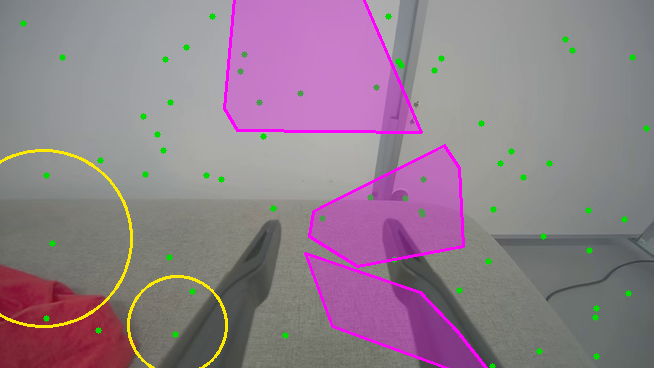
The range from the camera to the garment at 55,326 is 16.6cm.
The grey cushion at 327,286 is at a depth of 26.8cm.
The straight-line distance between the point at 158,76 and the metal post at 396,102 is 48.5cm.
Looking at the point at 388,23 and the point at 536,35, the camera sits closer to the point at 388,23.
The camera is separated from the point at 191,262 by 28.5cm.
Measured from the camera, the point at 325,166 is 57.4cm away.
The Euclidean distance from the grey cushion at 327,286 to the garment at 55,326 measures 21.9cm.
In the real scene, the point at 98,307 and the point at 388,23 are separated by 53.9cm, point to point.
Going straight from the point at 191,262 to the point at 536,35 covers 75.7cm.
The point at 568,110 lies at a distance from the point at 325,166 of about 61.8cm.
